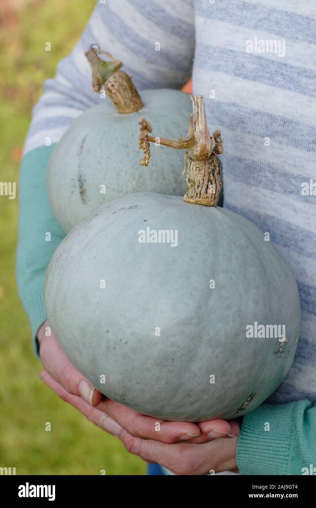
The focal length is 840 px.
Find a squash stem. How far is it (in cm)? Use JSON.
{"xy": [193, 155], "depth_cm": 71.4}
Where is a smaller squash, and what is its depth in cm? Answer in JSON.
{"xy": [114, 146], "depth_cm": 77.2}
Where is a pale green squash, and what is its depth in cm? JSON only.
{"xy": [176, 298], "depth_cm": 66.8}
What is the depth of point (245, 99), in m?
0.749
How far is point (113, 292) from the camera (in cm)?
67.8
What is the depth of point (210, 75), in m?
0.777
